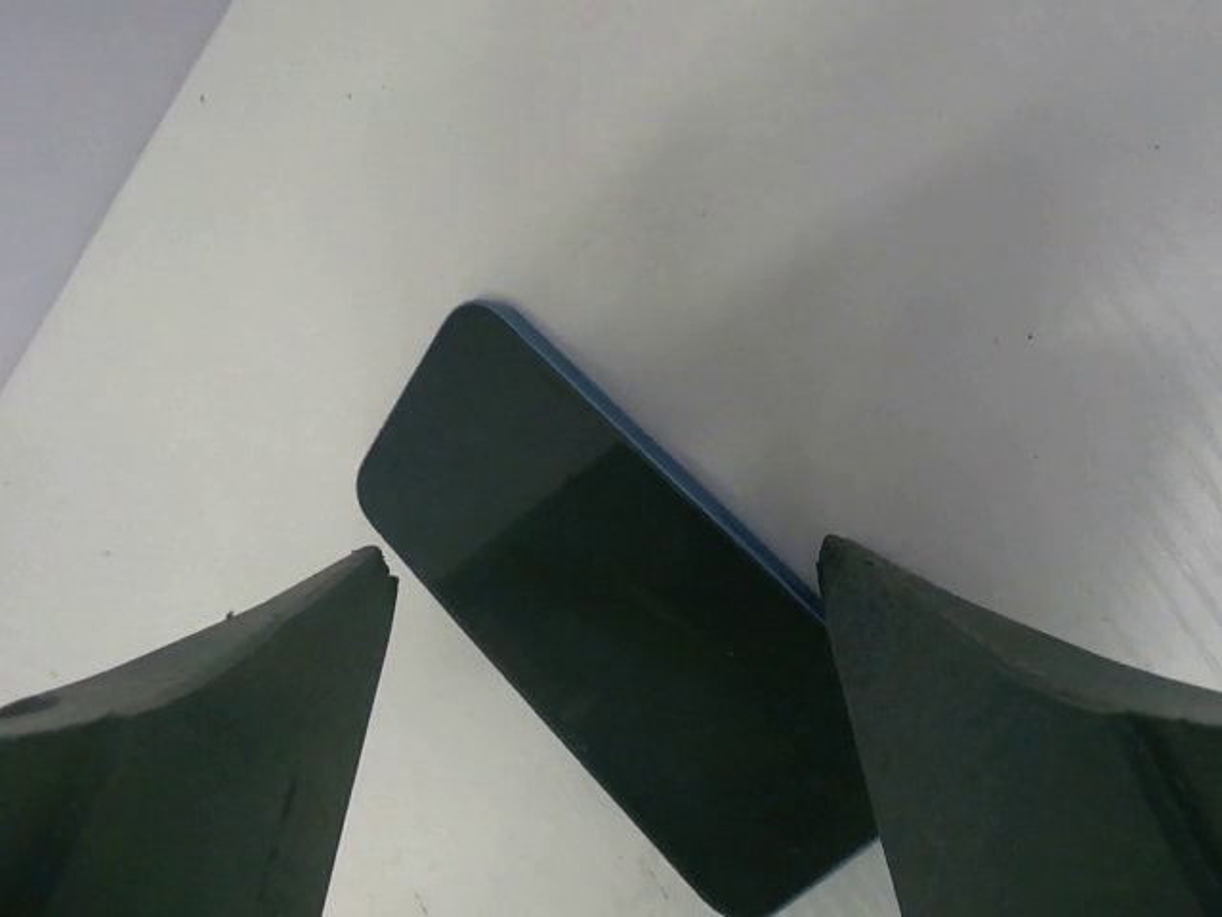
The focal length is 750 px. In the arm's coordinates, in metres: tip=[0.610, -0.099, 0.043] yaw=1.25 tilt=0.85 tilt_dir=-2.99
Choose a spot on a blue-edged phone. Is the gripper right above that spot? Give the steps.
Blue-edged phone: pixel (611, 612)
Going straight down, the gripper lands at: (636, 541)
Gap right in the image ≈ -0.007 m
Gap up in the image ≈ -0.018 m
Image right, in the arm's axes = (cos(yaw), sin(yaw)) = (cos(1.25), sin(1.25)) = (0.315, 0.949)
Image up, in the arm's axes = (-sin(yaw), cos(yaw)) = (-0.949, 0.315)
Move = gap right × image right + gap up × image up = -0.007 × (0.315, 0.949) + (-0.018) × (-0.949, 0.315) = (0.015, -0.012) m
Target = tip + move = (0.610, -0.099) + (0.015, -0.012) = (0.625, -0.111) m
Length of the move = √(0.015² + (-0.012)²) = 0.019 m
Lined up (within 0.02 m)? 0.019 < 0.02, so yes
